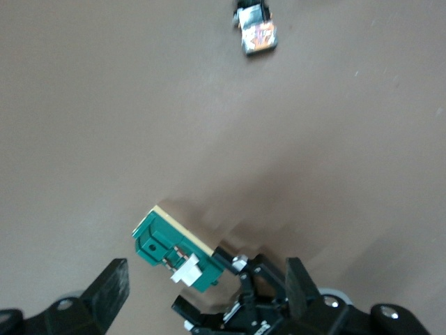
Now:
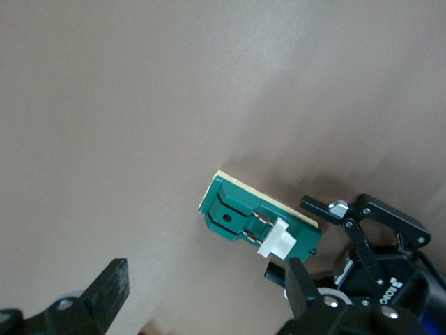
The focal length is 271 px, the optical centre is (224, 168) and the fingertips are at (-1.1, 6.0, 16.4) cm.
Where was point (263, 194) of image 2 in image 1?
[186, 231]
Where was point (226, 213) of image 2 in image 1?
[152, 244]
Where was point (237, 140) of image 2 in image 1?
[175, 185]
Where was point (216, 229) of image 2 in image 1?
[142, 254]
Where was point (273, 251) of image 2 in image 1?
[182, 278]
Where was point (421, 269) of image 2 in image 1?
[284, 317]
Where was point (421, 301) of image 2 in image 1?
out of view
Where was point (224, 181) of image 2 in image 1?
[157, 217]
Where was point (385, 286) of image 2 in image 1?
[257, 327]
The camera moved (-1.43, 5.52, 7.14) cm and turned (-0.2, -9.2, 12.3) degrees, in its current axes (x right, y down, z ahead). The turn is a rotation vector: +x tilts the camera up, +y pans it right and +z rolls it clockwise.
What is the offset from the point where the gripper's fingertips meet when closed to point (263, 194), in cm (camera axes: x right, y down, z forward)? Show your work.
In image 1: (186, 231)
Lens distortion: small
With the camera's turn undone = (186, 231) rotated by (0.2, 9.2, -12.3) degrees = (244, 232)
Parallax in y = 232 - 194 = 38 px
Pixels from centre = 232 - 168 = 64 px
Depth = (focal length * move down - pixels from centre * move ahead) / parallax = (271 * 5.52 - 64 * 7.14) / 38 = (1495.92 - 456.96) / 38 = 1038.96 / 38 = 27.3 cm
Right of the camera = (x - centre x) * depth / focal length = (263 - 224) * 27.3 / 271 = 3.9 cm
Down from the camera = (y - centre y) * depth / focal length = (194 - 168) * 27.3 / 271 = 2.6 cm
Offset = (right, down, depth) - fingertips = (3.9, 2.6, 27.3) - (-1.1, 6.0, 16.4) = (5.0, -3.4, 10.9) cm
Between the fingers? no
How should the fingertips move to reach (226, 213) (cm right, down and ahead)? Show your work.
In image 1: (152, 244)
Lens distortion: small
With the camera's turn undone = (152, 244) rotated by (0.2, 9.2, -12.3) degrees = (214, 250)
Parallax in y = 250 - 213 = 37 px
Pixels from centre = 250 - 168 = 82 px
Depth = (focal length * move down - pixels from centre * move ahead) / parallax = (271 * 5.52 - 82 * 7.14) / 37 = (1495.92 - 585.48) / 37 = 910.44 / 37 = 24.6 cm
Right of the camera = (x - centre x) * depth / focal length = (226 - 224) * 24.6 / 271 = 0.2 cm
Down from the camera = (y - centre y) * depth / focal length = (213 - 168) * 24.6 / 271 = 4.1 cm
Offset = (right, down, depth) - fingertips = (0.2, 4.1, 24.6) - (-1.1, 6.0, 16.4) = (1.3, -1.9, 8.2) cm
Between the fingers? no
